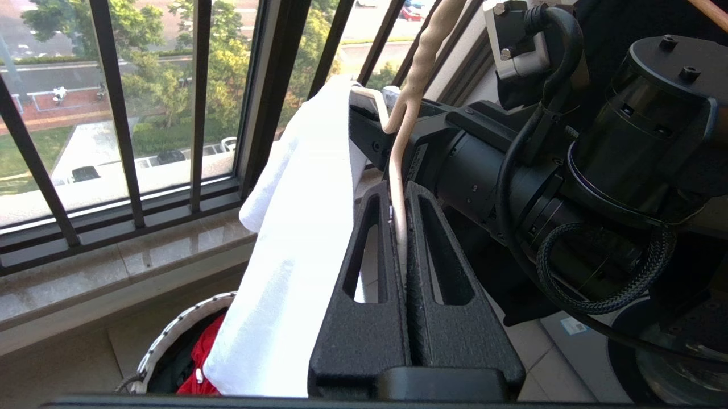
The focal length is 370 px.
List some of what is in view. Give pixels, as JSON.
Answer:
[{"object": "hanger", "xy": [398, 170]}]

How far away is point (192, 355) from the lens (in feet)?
2.040
